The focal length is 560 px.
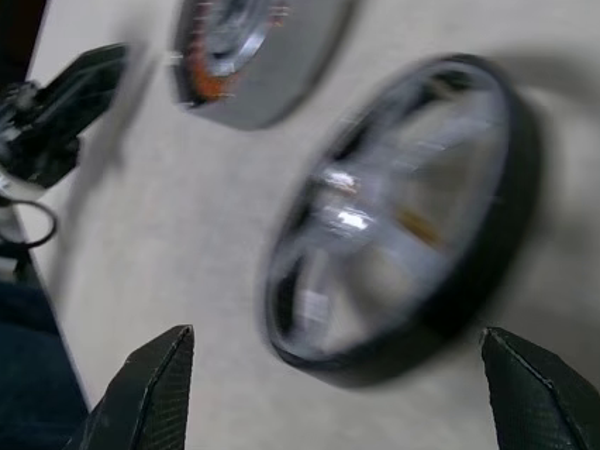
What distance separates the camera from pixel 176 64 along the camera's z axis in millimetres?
240

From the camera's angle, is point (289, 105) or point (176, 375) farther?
point (289, 105)

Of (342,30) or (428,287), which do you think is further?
(342,30)

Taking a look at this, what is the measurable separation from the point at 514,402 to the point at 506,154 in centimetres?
4.2

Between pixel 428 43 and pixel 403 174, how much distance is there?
0.158ft

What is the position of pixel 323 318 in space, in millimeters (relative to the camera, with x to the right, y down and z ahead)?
(6, 23, 139)

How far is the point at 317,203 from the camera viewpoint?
0.507ft

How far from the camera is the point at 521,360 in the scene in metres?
0.087

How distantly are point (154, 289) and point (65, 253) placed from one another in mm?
163

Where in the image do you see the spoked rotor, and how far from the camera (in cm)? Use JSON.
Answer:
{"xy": [403, 223], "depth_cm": 12.5}

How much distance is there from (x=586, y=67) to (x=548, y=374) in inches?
2.66

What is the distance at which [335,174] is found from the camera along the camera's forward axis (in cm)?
15.1

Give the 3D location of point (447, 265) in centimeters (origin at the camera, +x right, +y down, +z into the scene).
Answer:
(2.6, 0.8, 10.2)

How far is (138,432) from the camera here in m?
0.070

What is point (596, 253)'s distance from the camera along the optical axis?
107 mm

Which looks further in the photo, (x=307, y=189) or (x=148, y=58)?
(x=148, y=58)

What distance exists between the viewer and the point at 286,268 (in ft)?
0.502

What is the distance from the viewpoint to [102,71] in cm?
32.6
